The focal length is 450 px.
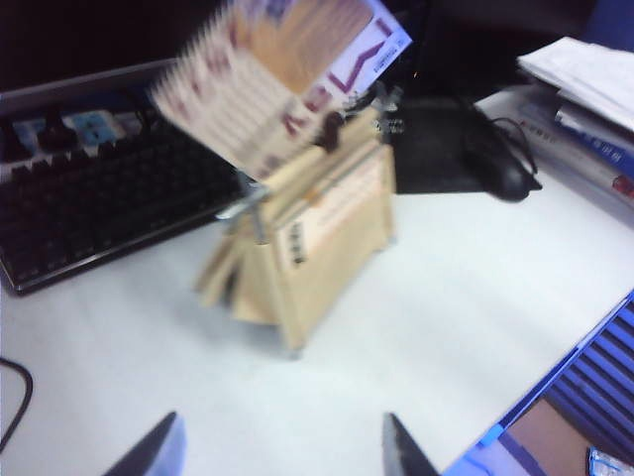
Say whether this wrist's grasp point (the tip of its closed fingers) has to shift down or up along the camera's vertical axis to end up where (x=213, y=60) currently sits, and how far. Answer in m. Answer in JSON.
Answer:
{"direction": "up", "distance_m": 0.156}

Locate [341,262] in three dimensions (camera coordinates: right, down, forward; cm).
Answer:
(1.4, 2.1, 40.9)

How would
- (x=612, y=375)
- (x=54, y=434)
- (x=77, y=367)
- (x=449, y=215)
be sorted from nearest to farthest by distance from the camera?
(x=54, y=434)
(x=77, y=367)
(x=449, y=215)
(x=612, y=375)

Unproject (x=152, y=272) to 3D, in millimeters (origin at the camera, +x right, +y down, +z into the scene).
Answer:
(-167, 32, 435)

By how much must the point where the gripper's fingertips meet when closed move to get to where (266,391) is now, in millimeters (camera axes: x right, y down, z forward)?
(-38, 85, 271)

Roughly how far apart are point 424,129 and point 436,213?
209 mm

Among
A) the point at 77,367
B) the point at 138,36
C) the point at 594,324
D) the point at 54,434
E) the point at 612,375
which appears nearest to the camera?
the point at 54,434

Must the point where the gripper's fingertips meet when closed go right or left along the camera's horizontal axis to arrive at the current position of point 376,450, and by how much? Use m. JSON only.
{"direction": "right", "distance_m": 0.049}

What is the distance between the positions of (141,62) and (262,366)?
0.305m

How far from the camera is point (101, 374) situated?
13.94 inches

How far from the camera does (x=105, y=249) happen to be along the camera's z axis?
42.2 cm

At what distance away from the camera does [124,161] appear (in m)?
0.485

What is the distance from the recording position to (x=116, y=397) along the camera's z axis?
344 mm

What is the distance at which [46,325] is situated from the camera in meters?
0.377

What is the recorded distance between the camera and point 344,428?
0.353m

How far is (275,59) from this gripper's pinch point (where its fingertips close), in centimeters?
26.3

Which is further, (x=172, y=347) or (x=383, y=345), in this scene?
(x=383, y=345)

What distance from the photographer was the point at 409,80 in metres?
0.778

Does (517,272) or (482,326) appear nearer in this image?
(482,326)

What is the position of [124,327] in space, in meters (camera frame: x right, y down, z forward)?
(-0.172, 0.076, 0.387)

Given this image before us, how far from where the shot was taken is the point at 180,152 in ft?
1.682

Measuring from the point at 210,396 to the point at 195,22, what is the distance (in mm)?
354

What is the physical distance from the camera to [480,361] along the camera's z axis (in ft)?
1.380

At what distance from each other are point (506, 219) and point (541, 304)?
142 millimetres

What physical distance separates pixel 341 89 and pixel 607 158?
0.524 meters

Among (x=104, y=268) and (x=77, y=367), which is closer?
(x=77, y=367)

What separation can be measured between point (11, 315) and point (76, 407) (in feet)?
0.359
